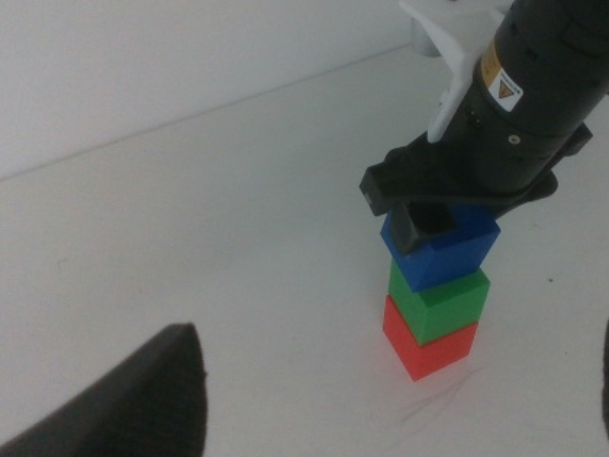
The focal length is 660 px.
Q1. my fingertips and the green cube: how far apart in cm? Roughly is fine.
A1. 32

